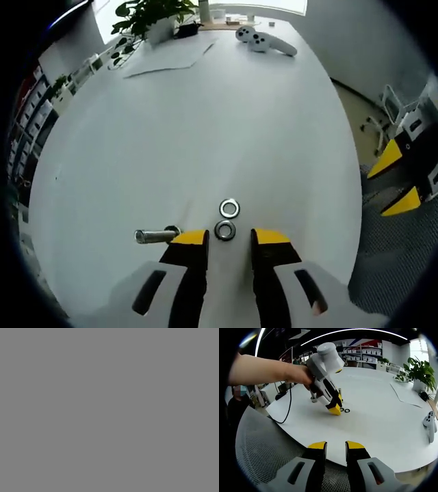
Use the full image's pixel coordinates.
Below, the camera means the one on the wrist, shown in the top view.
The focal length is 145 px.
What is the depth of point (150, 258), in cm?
11.2
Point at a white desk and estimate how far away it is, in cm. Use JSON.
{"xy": [205, 124], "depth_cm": 17.7}
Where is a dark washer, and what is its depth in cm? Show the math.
Location: (225, 230)
Opposite edges: (214, 230), (236, 230)
Span in pixels = 236 − 214 = 22 px
True span ≈ 1.9 cm
Distance = focal length × true span / span in pixels = 145 × 1.9 / 22 = 12.5 cm
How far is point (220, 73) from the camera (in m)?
0.231
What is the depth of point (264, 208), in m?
0.131
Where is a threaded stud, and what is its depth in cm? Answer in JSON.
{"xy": [156, 236], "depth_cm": 8.5}
